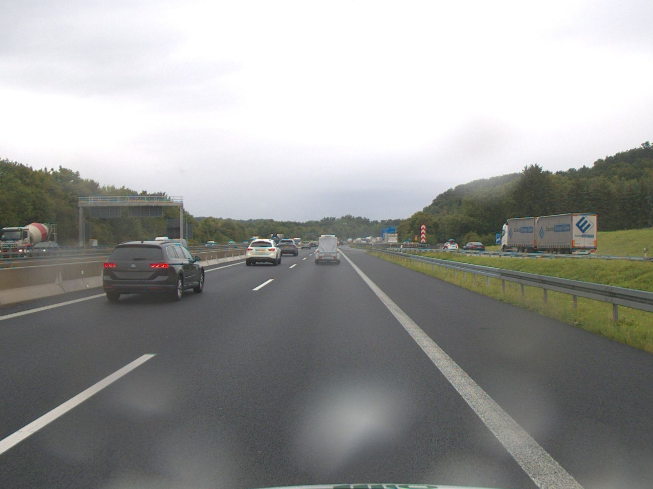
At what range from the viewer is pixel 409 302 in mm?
16983

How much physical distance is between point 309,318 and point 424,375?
230 inches

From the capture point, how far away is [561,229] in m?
64.2

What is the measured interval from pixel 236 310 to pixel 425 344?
603 centimetres

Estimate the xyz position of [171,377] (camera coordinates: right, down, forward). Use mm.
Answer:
(-1756, 1433, 7538)

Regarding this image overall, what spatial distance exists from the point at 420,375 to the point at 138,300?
904cm

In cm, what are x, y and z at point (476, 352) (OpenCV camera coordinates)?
(211, 146, 923)

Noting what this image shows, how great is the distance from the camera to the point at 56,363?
27.4 feet

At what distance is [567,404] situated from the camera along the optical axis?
247 inches

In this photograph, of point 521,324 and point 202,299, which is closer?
point 521,324

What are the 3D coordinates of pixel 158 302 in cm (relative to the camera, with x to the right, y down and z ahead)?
(-410, 136, 1634)

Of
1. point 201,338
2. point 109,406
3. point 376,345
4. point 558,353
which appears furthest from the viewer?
point 201,338

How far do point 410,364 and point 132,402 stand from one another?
3451 mm

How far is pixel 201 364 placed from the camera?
842 cm

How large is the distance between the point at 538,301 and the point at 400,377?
30.6 ft

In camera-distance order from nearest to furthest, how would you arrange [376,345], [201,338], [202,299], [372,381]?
[372,381] < [376,345] < [201,338] < [202,299]

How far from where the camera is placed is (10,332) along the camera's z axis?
1093 cm

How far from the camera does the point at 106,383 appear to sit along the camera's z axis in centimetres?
714

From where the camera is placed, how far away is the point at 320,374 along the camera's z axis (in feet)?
25.0

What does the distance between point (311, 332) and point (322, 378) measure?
151 inches

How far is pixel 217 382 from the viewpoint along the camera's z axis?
725 centimetres

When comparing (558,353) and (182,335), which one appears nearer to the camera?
(558,353)

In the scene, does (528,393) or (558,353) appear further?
(558,353)
